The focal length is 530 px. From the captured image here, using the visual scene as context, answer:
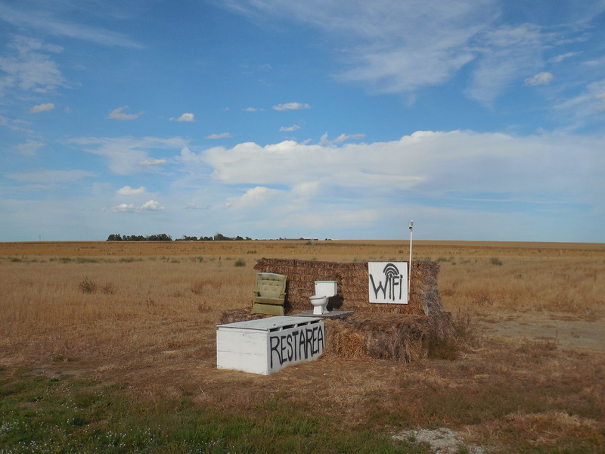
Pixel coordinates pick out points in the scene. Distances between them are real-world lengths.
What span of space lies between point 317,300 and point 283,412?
4873 millimetres

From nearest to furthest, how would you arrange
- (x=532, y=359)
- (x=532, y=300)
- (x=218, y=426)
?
1. (x=218, y=426)
2. (x=532, y=359)
3. (x=532, y=300)

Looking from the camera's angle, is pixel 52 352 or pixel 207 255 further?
pixel 207 255

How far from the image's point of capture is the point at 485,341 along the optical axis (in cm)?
1065

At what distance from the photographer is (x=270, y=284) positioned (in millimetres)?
12133

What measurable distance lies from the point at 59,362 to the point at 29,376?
1097 mm

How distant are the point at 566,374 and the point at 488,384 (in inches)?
53.0

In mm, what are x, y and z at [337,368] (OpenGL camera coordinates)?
(579, -2324, -8680)

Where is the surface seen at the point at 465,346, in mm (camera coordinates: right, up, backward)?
(3101, -2281, -10023)

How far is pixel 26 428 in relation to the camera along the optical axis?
5562 mm

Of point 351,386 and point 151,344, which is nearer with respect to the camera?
point 351,386

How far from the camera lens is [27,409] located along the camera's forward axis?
20.5 ft

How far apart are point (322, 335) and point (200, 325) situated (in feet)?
13.9

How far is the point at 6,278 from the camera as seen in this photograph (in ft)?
68.8

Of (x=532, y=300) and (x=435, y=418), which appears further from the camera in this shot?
(x=532, y=300)

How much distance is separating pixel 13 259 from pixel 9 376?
36.5m

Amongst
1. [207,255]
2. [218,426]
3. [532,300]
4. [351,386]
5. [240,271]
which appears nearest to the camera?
[218,426]

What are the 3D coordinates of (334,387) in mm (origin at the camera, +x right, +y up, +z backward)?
(445, -2216, -7297)

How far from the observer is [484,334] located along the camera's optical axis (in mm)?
11664

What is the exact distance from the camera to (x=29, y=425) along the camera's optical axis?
18.6 feet

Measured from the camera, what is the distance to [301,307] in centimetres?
1313

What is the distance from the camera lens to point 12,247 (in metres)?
79.2

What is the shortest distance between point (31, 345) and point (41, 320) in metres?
2.62
